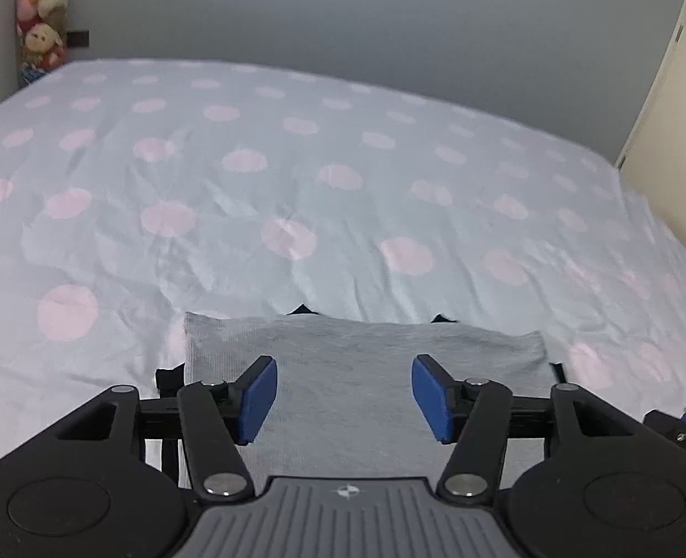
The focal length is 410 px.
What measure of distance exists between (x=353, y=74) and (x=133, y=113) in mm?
1229

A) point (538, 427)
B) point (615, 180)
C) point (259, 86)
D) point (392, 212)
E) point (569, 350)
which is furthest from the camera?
point (615, 180)

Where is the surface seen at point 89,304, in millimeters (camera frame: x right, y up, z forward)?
(-249, -27, 348)

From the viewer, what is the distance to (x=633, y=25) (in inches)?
54.00

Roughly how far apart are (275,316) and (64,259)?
24.9 cm

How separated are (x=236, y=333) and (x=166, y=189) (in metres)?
0.251

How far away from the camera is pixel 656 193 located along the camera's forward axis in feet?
5.336

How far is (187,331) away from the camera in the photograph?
14.08 inches

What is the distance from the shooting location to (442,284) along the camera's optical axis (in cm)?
48.4

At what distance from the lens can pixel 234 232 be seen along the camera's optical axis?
46.7 cm

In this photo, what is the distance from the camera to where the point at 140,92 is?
28.23 inches

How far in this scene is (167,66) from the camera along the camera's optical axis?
869 mm

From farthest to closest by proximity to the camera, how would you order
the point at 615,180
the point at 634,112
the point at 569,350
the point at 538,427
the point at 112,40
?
the point at 634,112
the point at 112,40
the point at 615,180
the point at 569,350
the point at 538,427

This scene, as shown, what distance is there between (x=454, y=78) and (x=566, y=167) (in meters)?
0.957

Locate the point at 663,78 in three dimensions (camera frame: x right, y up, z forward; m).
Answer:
(1.702, 1.048, 1.474)

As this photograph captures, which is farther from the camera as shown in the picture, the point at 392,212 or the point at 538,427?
the point at 392,212

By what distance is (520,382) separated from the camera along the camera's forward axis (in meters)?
0.398

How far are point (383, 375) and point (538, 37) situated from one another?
185.9 centimetres

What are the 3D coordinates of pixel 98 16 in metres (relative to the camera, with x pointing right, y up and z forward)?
(-1.134, 1.198, 1.349)

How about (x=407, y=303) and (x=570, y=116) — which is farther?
(x=570, y=116)

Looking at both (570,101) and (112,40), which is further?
(570,101)

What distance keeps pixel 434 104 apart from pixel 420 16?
0.795 metres

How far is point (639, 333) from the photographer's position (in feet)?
1.637
